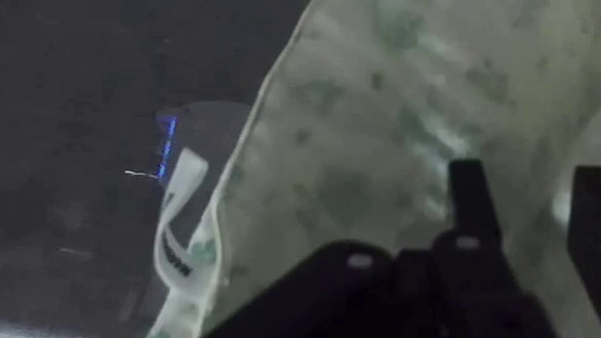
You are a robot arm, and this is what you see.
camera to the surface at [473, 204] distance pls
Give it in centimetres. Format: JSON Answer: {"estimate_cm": 14.3}
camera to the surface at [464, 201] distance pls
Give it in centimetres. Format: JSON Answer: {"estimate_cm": 14.5}
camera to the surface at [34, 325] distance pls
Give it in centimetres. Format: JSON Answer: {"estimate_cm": 54.4}
